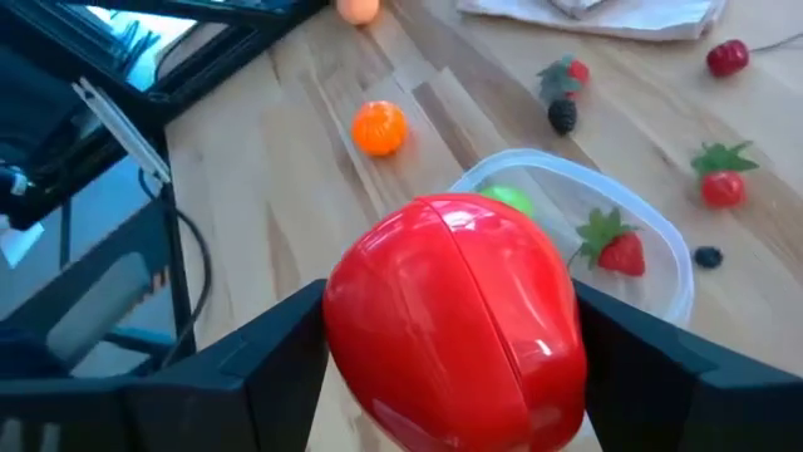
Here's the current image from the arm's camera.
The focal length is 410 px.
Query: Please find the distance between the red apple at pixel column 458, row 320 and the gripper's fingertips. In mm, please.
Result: Around 34 millimeters, I'd say.
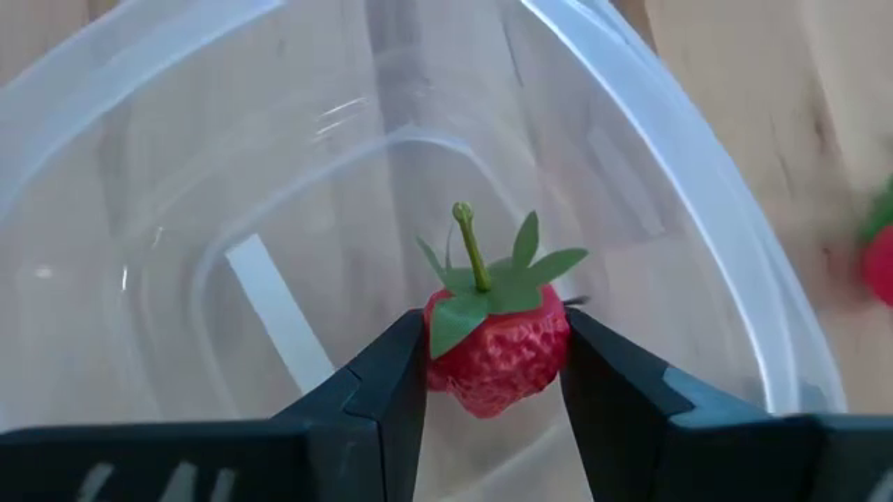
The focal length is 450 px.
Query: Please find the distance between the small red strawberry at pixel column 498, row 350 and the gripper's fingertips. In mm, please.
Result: Around 20 millimeters, I'd say.
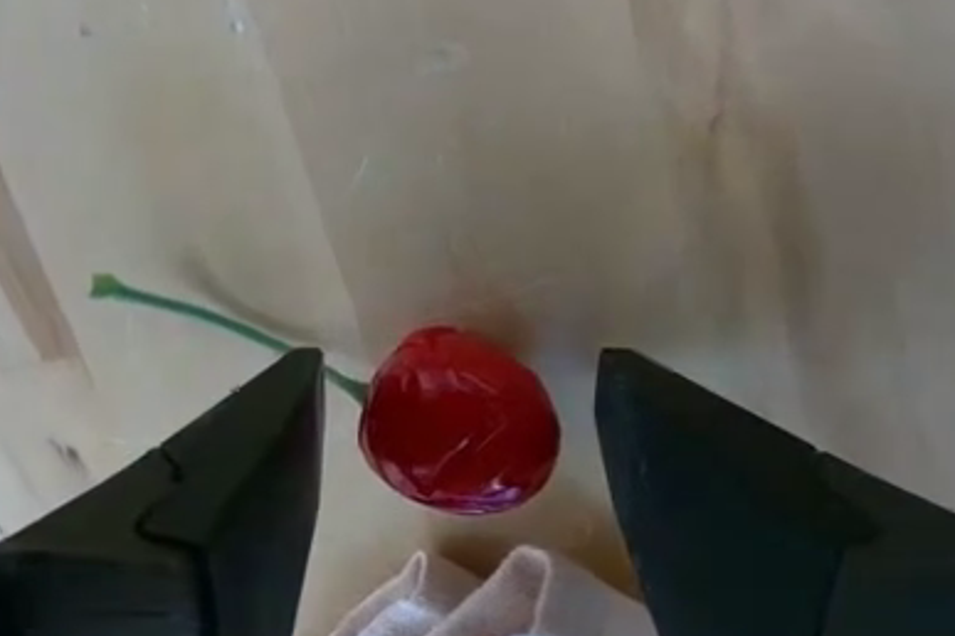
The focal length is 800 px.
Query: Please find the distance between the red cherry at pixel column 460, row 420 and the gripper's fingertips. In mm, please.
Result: Around 6 millimeters, I'd say.
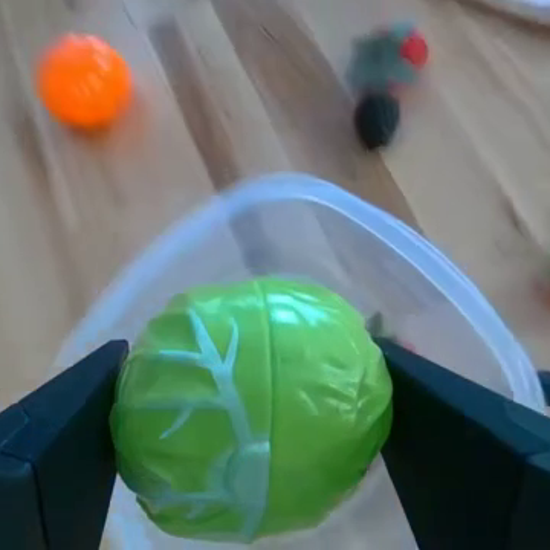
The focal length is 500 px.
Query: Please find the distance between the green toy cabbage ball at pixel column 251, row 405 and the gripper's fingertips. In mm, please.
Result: Around 32 millimeters, I'd say.
